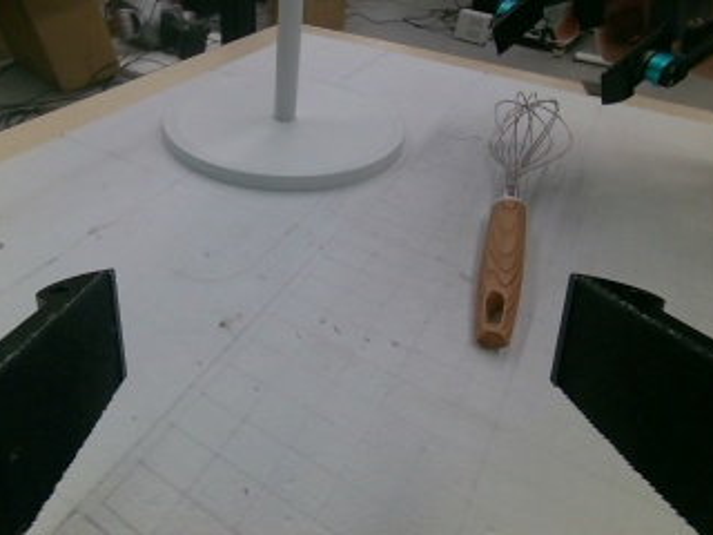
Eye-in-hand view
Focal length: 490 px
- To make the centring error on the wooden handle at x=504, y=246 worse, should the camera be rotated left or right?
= left
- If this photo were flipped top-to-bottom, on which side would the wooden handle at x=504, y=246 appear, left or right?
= right
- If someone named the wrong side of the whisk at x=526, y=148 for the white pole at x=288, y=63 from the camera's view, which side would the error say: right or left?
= right
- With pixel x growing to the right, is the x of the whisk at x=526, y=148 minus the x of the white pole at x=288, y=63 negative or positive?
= positive
